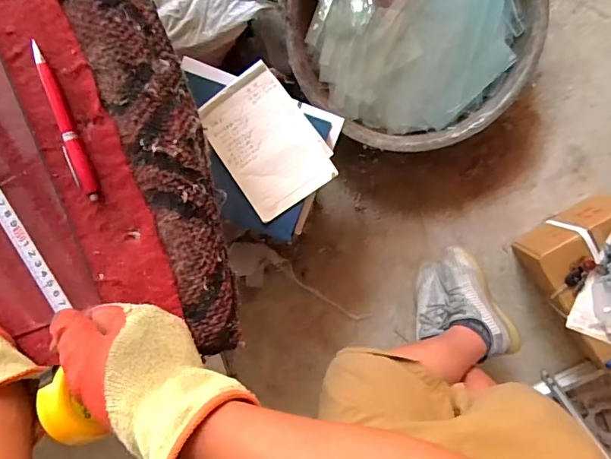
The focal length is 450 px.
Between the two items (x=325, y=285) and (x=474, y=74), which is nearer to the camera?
(x=474, y=74)

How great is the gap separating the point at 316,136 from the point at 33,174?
0.553 m

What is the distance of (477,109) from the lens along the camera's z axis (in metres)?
1.035

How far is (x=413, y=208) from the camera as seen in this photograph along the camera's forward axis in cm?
120.8

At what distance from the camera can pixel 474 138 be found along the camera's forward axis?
116.8 cm

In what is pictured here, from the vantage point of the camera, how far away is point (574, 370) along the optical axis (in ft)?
3.793

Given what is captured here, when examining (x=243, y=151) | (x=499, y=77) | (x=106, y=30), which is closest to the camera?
(x=106, y=30)

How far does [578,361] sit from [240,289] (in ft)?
2.961

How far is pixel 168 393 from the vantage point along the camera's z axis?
0.307 metres

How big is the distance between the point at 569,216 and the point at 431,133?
39.9cm

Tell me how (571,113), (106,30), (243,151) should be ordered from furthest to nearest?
(571,113), (243,151), (106,30)

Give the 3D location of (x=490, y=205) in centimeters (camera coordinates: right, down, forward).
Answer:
(48.8, -6.3, 118.4)

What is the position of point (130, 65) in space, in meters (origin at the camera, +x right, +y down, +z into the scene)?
(-0.152, -0.143, 0.392)

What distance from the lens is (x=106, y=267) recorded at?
40.8 centimetres

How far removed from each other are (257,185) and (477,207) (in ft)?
2.055

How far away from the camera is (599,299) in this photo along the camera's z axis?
99.0cm

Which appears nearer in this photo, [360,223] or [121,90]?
[121,90]

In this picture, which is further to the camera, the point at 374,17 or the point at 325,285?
the point at 325,285

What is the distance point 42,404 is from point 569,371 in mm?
1225

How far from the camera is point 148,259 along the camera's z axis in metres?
0.401

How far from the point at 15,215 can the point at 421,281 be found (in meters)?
0.967

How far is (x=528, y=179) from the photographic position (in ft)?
3.824

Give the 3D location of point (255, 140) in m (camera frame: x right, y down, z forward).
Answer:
(-0.099, -0.175, 0.882)
